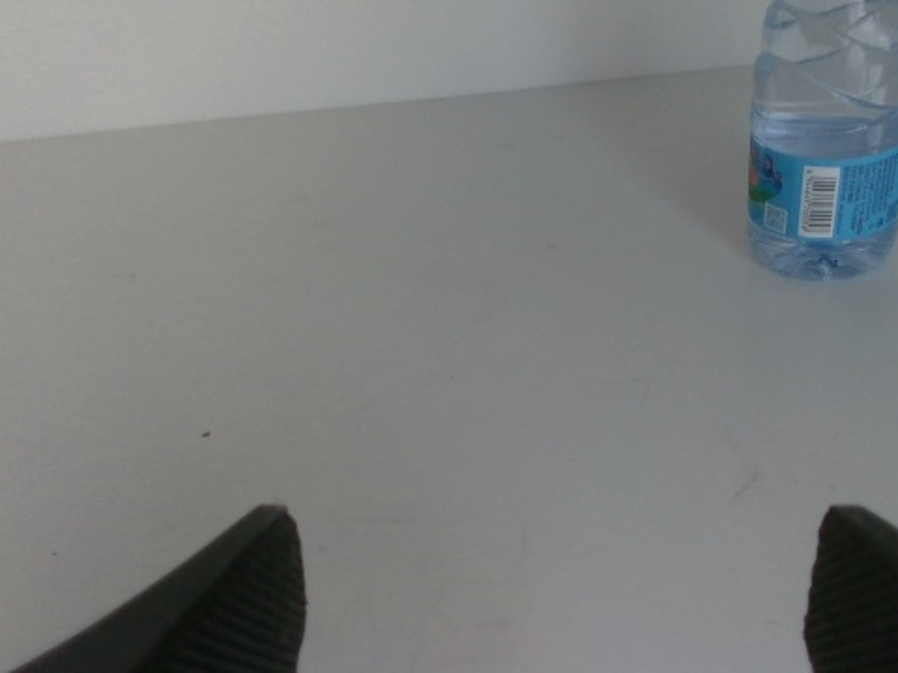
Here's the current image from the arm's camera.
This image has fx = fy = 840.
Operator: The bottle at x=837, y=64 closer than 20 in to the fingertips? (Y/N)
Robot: Y
